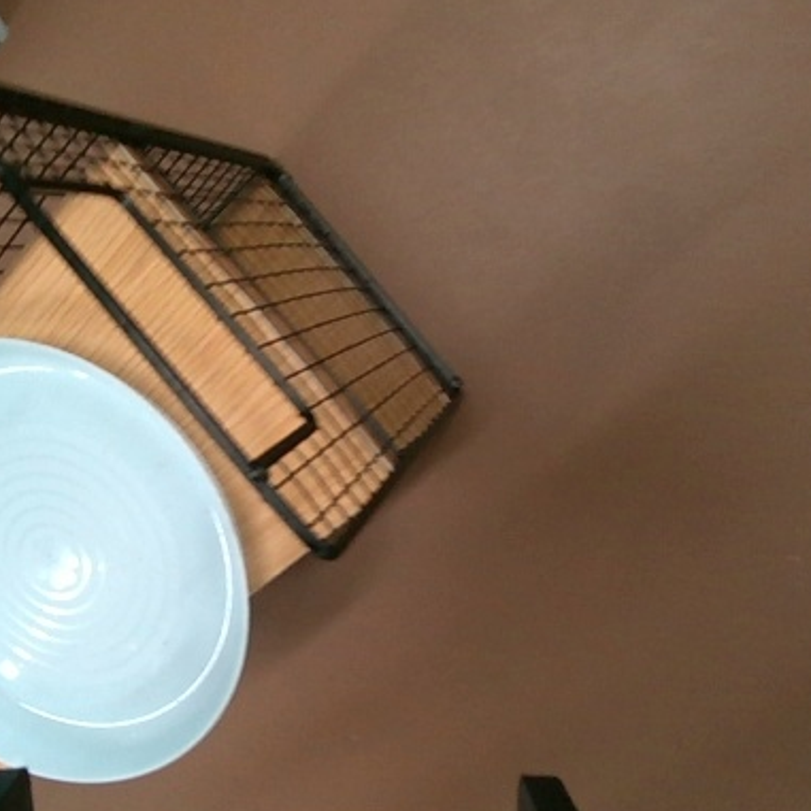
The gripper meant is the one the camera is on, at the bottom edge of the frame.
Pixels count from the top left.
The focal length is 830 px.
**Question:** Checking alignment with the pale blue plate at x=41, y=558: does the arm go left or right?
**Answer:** left

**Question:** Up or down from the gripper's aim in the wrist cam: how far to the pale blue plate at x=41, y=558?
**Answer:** up 0.016 meters

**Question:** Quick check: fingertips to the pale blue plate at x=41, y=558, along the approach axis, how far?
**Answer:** 0.158 meters

